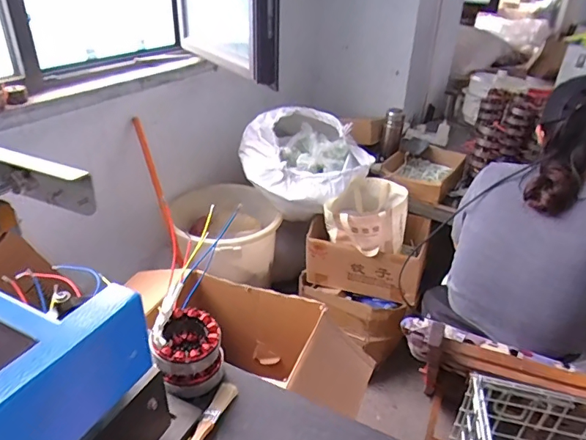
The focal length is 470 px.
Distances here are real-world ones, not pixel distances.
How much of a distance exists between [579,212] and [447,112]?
1.328 meters

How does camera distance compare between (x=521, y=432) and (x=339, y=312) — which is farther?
(x=339, y=312)

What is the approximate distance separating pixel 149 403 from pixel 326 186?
106.0 cm

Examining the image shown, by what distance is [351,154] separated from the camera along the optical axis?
159.1cm

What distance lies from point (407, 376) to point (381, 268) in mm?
371

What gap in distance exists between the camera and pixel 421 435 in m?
1.387

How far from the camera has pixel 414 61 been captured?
6.725 feet

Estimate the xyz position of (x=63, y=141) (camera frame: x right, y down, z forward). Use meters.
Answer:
(-0.618, -0.210, 1.254)

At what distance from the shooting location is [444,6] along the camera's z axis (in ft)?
6.793

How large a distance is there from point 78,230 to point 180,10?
0.803 m

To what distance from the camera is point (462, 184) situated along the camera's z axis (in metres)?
1.597

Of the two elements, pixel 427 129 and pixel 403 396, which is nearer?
pixel 403 396

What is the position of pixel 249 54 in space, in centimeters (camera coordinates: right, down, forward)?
(-12.1, -45.9, 129.4)

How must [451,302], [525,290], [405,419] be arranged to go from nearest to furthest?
1. [525,290]
2. [451,302]
3. [405,419]

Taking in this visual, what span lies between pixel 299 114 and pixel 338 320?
2.291ft

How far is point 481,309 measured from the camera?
1040mm

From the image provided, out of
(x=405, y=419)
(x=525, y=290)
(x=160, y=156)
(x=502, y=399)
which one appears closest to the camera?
(x=502, y=399)

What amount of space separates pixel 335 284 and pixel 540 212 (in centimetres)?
74.3

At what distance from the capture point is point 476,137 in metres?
1.542

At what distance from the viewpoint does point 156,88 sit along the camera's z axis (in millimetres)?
1595

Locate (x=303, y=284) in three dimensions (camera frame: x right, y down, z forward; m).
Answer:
(0.036, 0.219, 1.575)

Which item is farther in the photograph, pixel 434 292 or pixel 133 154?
pixel 133 154

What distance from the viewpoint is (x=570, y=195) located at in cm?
90.5
